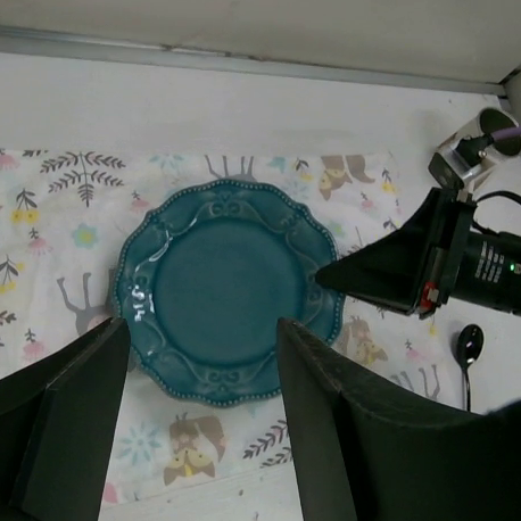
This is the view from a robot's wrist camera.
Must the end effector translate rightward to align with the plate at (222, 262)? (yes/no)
yes
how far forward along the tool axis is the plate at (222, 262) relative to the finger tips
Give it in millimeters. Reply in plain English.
Along the tool axis, the plate at (222, 262) sits beyond the tool tip by 192 millimeters.
